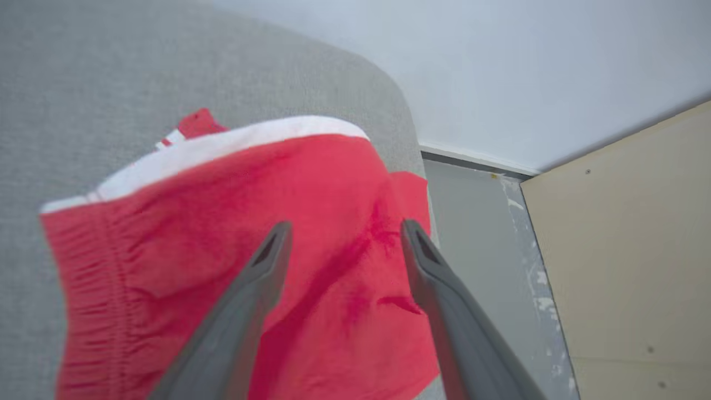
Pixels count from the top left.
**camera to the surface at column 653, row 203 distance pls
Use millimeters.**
572mm

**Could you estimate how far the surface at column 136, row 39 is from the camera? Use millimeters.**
194mm

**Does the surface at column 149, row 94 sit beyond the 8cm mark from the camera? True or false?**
true

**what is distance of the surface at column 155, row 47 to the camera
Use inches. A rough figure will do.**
8in

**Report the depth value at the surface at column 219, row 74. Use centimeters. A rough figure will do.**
22cm

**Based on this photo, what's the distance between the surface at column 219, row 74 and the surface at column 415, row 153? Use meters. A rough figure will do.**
0.20m

